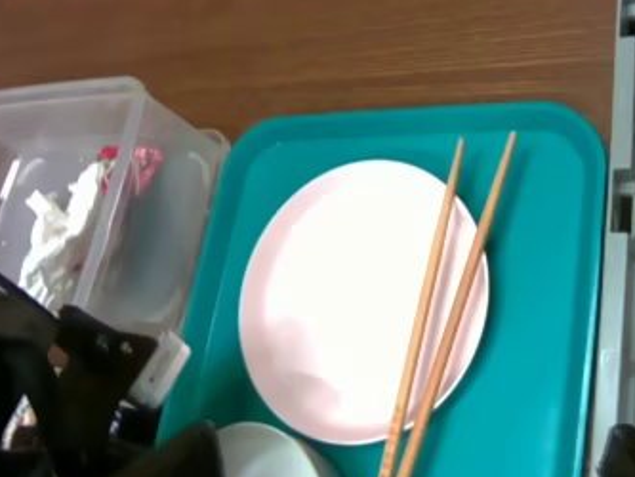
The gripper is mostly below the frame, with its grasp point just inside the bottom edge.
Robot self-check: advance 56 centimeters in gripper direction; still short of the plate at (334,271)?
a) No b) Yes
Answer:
a
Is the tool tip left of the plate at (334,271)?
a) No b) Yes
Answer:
a
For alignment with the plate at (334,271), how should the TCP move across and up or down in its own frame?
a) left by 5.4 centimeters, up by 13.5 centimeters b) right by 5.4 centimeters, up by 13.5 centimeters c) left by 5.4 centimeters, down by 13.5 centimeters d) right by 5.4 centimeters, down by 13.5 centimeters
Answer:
c
